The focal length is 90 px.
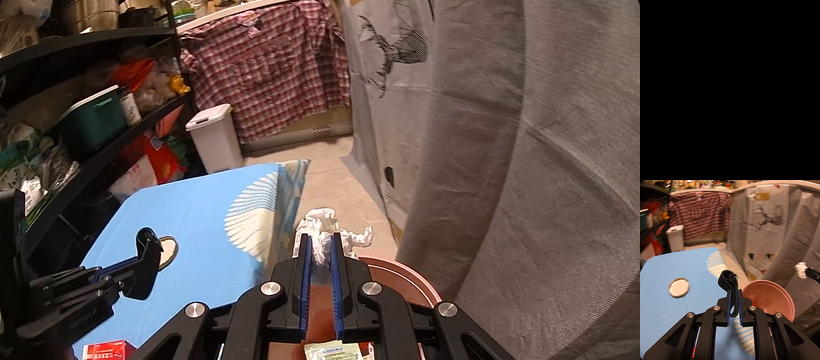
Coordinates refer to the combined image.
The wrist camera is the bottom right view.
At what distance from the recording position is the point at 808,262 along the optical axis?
254mm

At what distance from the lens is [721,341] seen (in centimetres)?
14.9

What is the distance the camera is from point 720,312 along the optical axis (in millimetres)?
76

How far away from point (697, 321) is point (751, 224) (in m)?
0.610

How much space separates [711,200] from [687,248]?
2.370ft

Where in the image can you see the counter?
(658, 304)

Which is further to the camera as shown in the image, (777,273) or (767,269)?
(767,269)

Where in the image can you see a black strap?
(728,279)

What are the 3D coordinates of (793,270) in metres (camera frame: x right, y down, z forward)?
(0.309, 0.001, 0.333)

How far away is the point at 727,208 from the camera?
901mm

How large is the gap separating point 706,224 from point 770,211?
876mm

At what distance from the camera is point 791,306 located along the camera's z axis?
271 millimetres

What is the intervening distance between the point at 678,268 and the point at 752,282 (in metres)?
0.329

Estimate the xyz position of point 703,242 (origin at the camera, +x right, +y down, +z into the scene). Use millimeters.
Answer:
(-409, -420, 1208)

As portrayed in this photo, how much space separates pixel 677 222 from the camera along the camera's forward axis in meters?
0.809

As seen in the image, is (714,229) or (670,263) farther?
(714,229)

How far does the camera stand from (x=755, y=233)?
516 mm

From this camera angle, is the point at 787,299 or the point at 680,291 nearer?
the point at 680,291

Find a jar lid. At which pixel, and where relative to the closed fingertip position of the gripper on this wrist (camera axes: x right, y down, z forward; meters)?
[679, 287], offset (-0.178, 0.024, 0.115)

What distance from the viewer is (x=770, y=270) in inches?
16.19

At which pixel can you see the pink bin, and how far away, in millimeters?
(769,297), 395 millimeters
